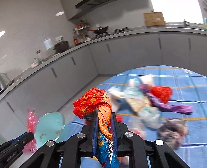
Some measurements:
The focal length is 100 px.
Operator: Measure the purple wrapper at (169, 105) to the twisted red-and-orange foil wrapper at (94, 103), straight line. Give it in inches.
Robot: 8.9 in
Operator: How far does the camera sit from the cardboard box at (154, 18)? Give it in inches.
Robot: 49.0 in
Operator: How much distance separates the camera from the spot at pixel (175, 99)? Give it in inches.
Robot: 10.5 in
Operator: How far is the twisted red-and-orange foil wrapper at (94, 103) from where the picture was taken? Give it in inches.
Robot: 5.8 in
